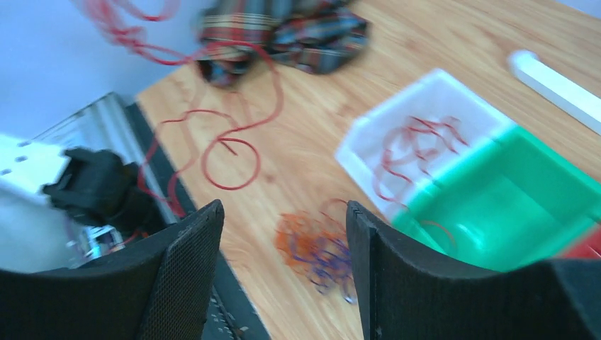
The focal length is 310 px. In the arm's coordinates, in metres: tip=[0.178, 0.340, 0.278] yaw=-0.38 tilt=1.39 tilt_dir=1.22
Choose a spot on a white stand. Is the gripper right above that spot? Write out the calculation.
White stand: at (34, 162)
Spot straight below the gripper: (329, 288)
Error right in the picture: about -0.304 m
Error up in the picture: about 0.111 m
Picture right, in the arm's axes = (cos(yaw), sin(yaw)) = (cos(-0.38), sin(-0.38)) = (0.929, -0.371)
Picture up, in the arm's axes = (-sin(yaw), cos(yaw)) = (0.371, 0.929)
Move = error right * picture right + error up * picture up = -0.304 * (0.929, -0.371) + 0.111 * (0.371, 0.929) = (-0.241, 0.216) m
New position = tip + move = (0.178, 0.340) + (-0.241, 0.216) = (-0.063, 0.556) m
Distance to move = sqrt((-0.241)^2 + 0.216^2) = 0.324 m
Lined up (within 0.02 m)? 0.324 >= 0.02, so no
